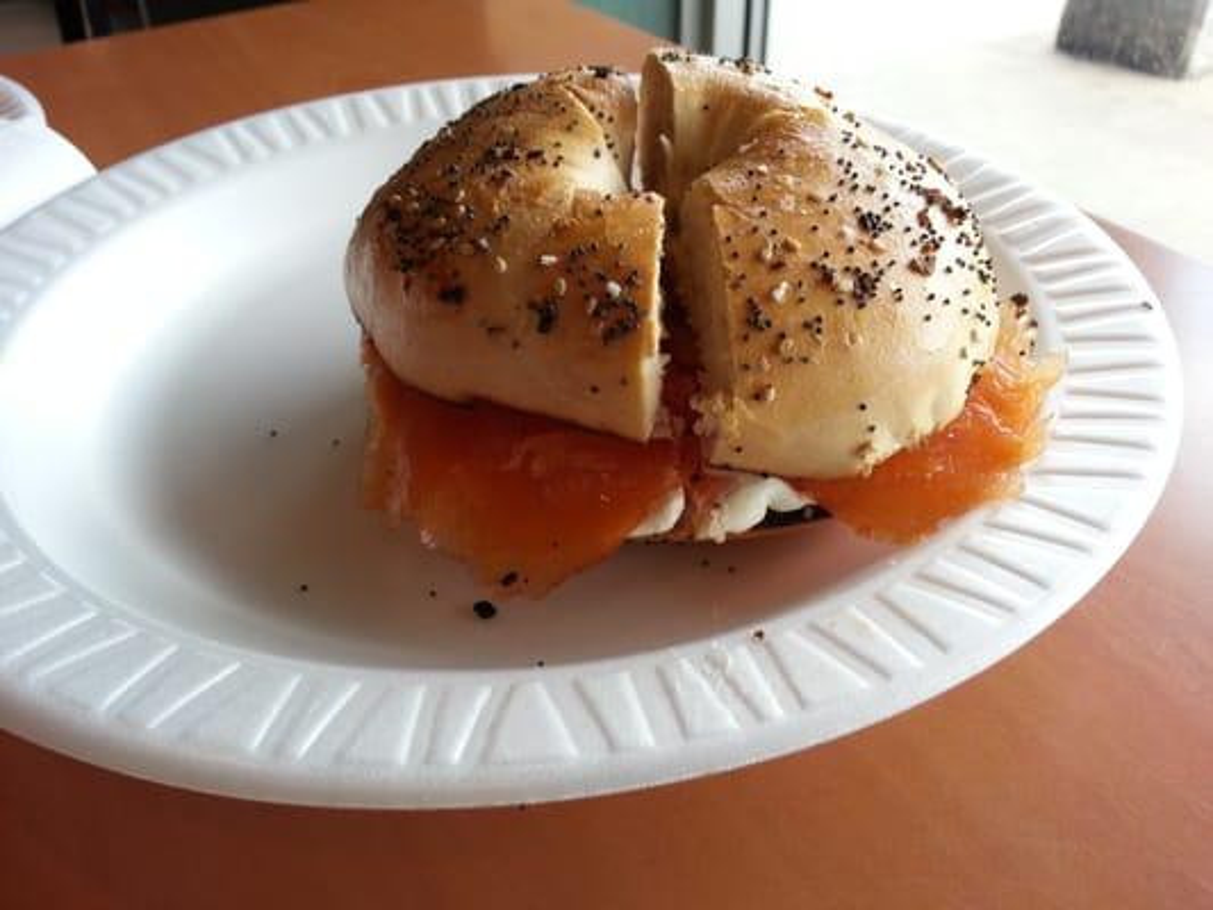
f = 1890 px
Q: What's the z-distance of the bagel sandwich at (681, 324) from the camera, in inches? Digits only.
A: 13.5
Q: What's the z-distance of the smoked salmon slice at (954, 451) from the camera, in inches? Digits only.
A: 13.3
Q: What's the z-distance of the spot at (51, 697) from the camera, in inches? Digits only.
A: 11.5
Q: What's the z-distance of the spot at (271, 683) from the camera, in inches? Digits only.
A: 11.7
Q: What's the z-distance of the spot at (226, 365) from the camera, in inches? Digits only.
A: 16.2
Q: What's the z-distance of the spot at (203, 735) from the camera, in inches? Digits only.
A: 11.3
